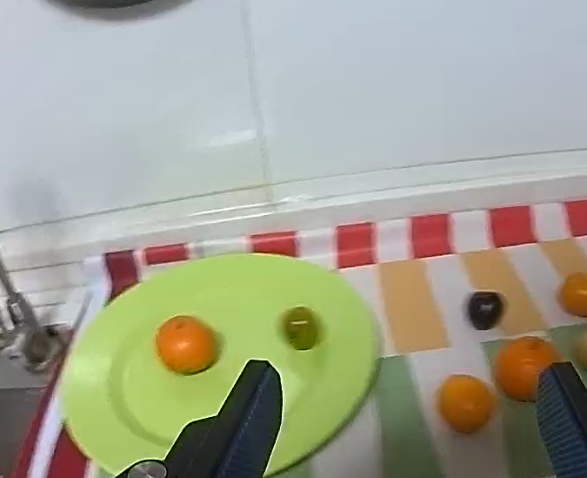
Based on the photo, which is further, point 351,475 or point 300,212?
point 300,212

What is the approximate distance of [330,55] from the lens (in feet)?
1.30

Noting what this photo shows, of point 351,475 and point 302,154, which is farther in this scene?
point 302,154

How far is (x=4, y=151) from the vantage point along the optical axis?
1.397 ft

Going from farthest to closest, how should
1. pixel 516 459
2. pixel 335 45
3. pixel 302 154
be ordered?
pixel 302 154
pixel 335 45
pixel 516 459

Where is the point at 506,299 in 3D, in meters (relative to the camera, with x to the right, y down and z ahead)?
(0.157, 0.045, 0.372)

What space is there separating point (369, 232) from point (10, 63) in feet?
1.12

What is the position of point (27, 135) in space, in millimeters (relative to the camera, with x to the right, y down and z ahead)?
(-236, -87, 420)

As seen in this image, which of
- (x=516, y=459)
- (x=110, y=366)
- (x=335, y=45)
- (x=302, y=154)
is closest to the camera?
(x=516, y=459)

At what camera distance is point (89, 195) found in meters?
0.45

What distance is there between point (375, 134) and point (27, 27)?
30.6 centimetres

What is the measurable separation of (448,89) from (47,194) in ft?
1.19

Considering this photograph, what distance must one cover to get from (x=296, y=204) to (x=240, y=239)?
0.06 metres

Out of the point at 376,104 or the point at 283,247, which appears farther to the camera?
the point at 283,247

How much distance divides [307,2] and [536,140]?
0.767 feet

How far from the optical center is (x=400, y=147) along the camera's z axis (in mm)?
437

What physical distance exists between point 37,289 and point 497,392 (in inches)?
16.26

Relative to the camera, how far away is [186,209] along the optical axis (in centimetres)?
45.9

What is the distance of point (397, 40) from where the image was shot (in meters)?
0.39

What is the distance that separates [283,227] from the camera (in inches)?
17.83

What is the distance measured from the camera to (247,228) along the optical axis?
0.45 m

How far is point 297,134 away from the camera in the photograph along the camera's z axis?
0.43 m

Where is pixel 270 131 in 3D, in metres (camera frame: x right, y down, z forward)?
(-0.020, -0.086, 0.427)
